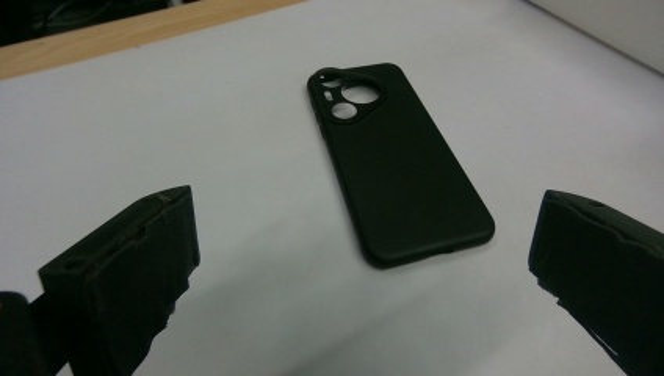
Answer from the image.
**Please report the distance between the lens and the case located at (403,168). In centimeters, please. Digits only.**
21.1

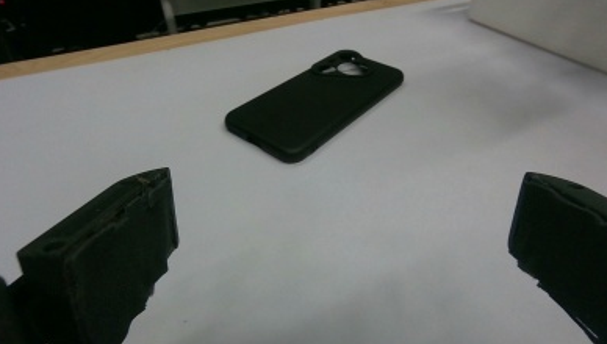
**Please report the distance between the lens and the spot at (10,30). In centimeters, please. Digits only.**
125.4

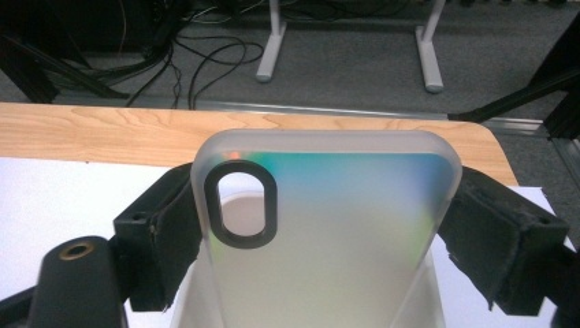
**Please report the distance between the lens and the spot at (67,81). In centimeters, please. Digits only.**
131.0

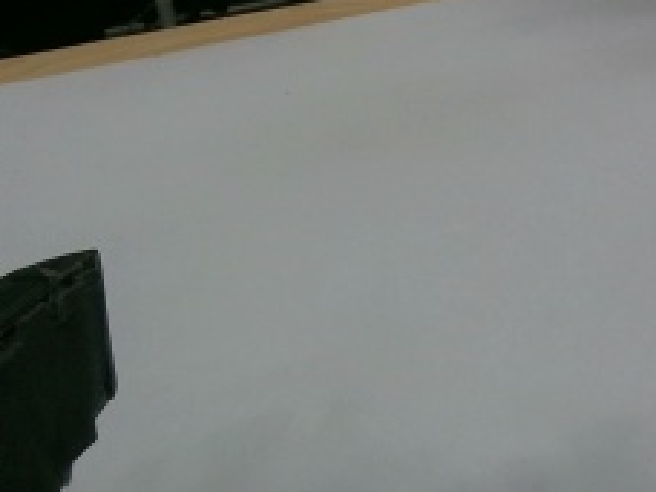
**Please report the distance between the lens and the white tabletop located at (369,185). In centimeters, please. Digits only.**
27.0

